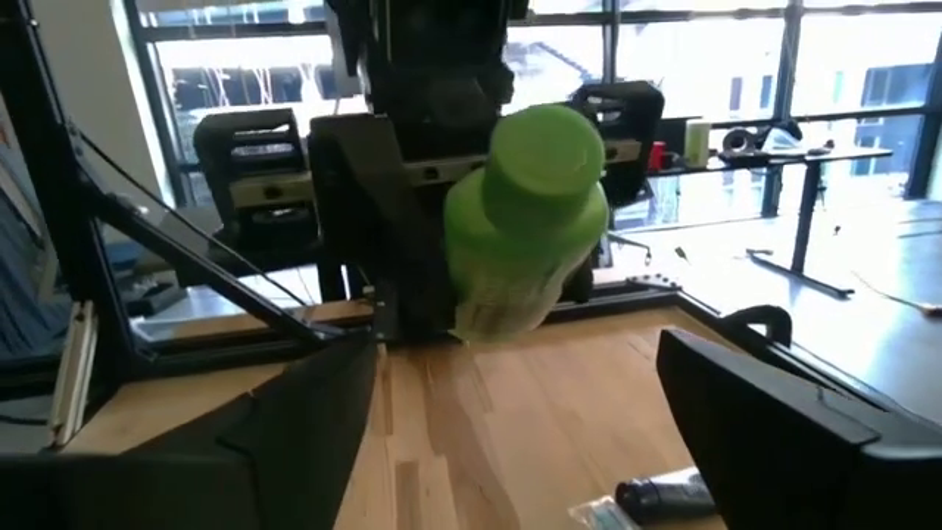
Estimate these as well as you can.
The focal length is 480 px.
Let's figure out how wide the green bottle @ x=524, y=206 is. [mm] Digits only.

33

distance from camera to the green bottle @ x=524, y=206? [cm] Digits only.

9.3

